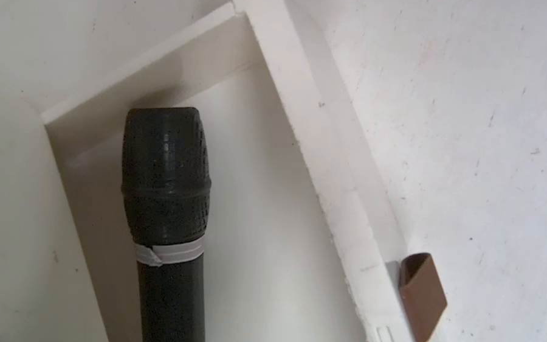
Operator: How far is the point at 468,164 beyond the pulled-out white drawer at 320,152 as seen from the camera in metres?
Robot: Around 0.057 m.
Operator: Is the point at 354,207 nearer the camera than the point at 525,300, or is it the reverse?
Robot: The point at 354,207.
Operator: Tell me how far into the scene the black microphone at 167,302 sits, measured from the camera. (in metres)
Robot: Around 0.198 m.
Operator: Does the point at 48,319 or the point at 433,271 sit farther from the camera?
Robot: The point at 433,271.
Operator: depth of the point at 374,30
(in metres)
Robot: Around 0.203 m.
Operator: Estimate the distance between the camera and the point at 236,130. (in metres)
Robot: Around 0.228 m.
